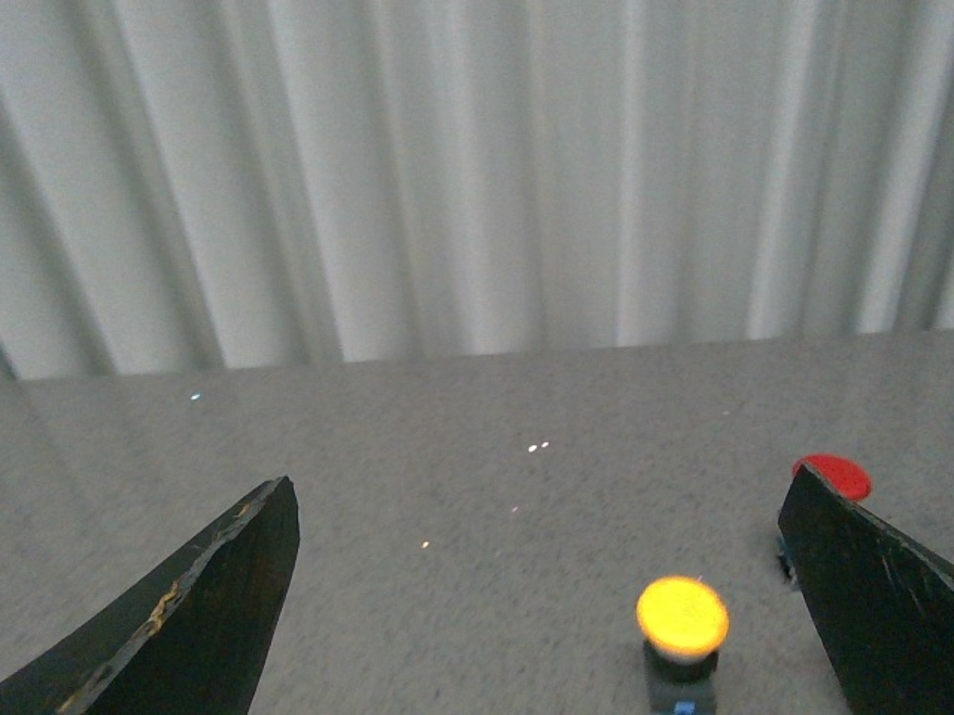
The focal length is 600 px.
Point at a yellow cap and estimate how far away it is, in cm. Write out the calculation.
Pixel: (680, 611)
Edges: (658, 579), (707, 653)
Apparent span = sqrt((707 - 658)^2 + (653 - 579)^2) = 89 px
Actual span ≈ 3.6 cm
Distance = focal length * actual span / apparent span = 600 * 3.6 / 89 = 24.3 cm
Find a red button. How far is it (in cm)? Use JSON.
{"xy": [845, 475], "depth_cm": 31.9}
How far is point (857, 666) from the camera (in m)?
0.083
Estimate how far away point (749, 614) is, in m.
0.336
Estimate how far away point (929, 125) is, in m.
0.532
